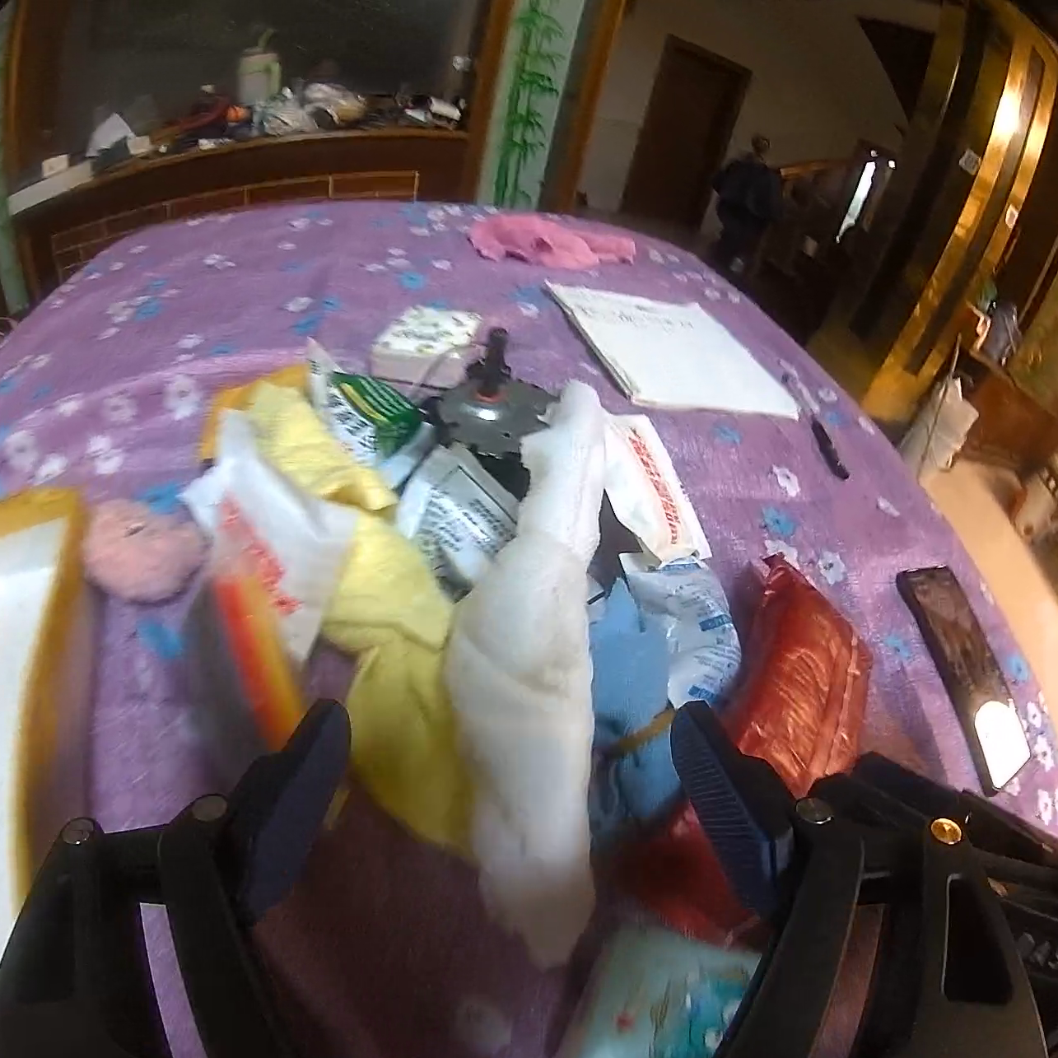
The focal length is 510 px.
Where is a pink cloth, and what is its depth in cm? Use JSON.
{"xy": [546, 238], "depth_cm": 45.6}
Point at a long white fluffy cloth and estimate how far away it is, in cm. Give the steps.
Location: (527, 659)
Edge pixels: (443, 670), (592, 675)
Size in pixels = sqrt((592 - 443)^2 + (675 - 670)^2) = 149 px
Actual size: about 4.2 cm
Distance = focal length * actual size / size in pixels = 510 * 4.2 / 149 = 14.4 cm
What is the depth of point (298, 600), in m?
0.15
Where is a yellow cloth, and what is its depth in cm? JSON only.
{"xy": [387, 610], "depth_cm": 15.5}
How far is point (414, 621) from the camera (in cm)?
15.6
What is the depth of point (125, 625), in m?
0.16
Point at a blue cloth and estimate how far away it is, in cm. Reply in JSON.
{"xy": [625, 659], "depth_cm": 16.0}
